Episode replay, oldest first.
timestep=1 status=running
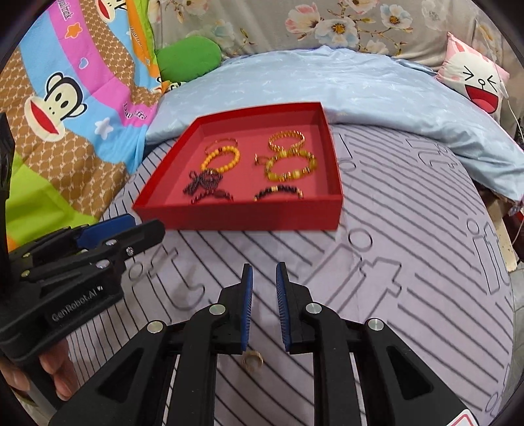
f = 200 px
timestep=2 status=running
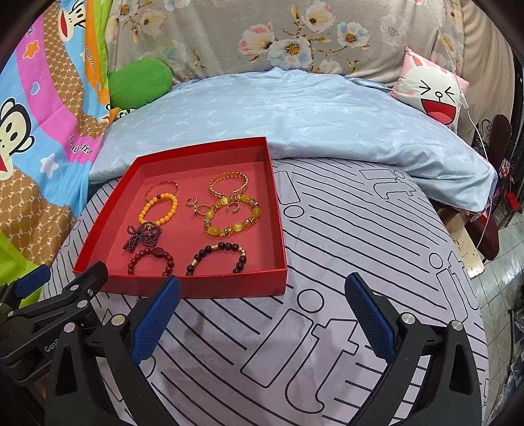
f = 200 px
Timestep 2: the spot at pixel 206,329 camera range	6.5 inches
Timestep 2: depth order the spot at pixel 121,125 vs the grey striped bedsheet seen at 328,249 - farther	the spot at pixel 121,125
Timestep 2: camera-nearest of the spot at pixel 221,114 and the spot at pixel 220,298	the spot at pixel 220,298
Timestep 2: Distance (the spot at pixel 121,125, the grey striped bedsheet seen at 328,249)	29.4 inches
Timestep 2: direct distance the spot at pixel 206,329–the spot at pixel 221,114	18.3 inches
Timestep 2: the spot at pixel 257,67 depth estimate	32.4 inches
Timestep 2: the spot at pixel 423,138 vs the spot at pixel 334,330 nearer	the spot at pixel 334,330
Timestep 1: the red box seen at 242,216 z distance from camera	7.8 inches
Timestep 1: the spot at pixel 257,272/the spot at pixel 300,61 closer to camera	the spot at pixel 257,272
